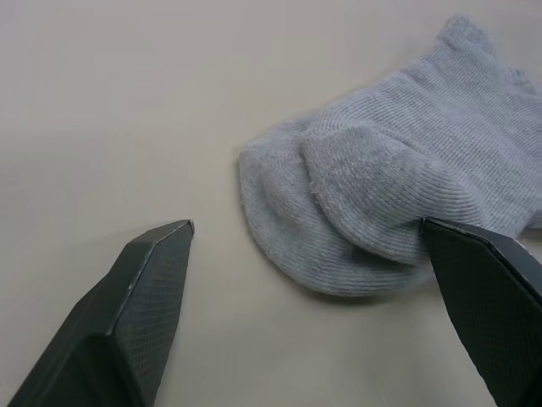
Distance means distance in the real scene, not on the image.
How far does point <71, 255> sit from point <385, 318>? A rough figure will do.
4 inches.

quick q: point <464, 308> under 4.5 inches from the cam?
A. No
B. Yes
B. Yes

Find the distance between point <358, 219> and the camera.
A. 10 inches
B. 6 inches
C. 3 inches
C. 3 inches

